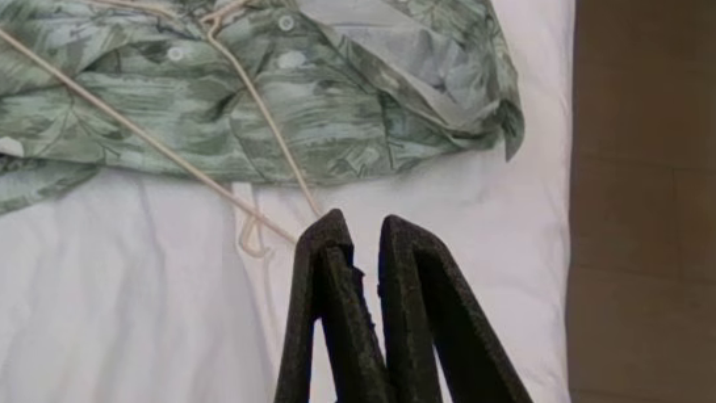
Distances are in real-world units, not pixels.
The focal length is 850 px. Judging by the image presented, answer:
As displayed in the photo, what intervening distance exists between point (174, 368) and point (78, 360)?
65mm

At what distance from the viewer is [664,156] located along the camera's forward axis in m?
1.382

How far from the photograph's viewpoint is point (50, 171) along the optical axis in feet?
2.046

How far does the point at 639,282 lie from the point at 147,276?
2.876 ft

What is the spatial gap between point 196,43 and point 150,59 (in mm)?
39

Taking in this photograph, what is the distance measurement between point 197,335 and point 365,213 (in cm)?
15.1

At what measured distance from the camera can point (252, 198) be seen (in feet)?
2.038

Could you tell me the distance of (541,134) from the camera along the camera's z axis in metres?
0.686

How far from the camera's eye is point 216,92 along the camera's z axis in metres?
0.651

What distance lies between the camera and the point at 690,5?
5.148 ft

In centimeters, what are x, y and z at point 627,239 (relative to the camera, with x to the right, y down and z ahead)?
(40.0, 5.8, 129.8)

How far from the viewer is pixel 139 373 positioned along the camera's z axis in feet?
1.802

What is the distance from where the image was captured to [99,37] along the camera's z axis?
64.9 cm

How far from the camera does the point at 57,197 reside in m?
0.618

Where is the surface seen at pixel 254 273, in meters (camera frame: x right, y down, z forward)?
(-0.074, 0.050, 0.591)

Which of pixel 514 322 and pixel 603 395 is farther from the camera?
pixel 603 395

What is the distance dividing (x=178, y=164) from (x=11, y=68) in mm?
148

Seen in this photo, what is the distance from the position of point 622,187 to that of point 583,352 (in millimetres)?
288

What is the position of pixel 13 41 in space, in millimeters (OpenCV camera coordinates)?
(-264, -123, 647)

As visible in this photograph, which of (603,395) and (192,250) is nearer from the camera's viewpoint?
(192,250)
